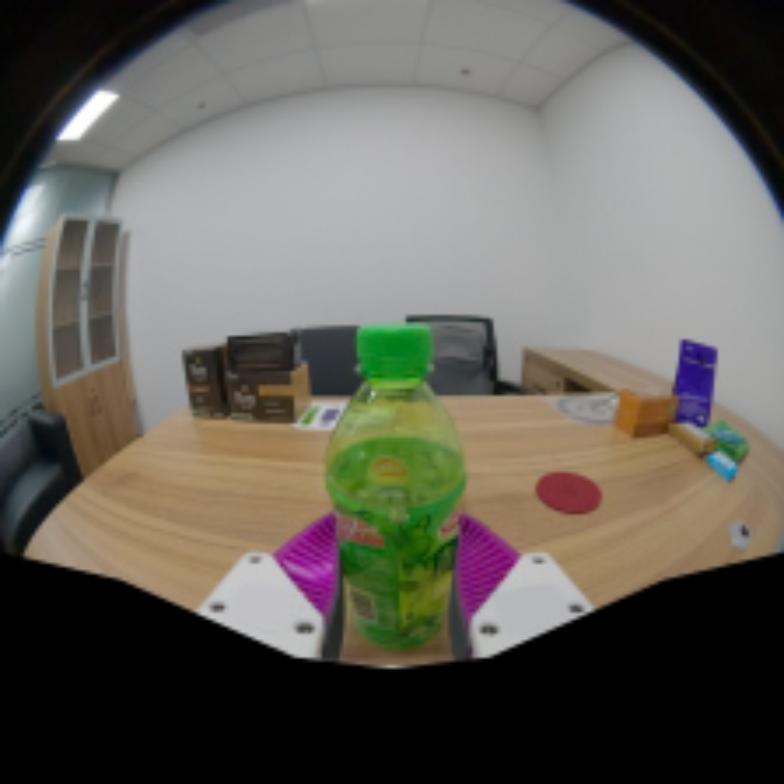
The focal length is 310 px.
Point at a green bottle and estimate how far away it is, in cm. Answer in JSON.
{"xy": [397, 467], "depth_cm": 9.3}
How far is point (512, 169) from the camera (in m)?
1.426
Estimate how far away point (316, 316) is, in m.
1.682
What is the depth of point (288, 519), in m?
0.283
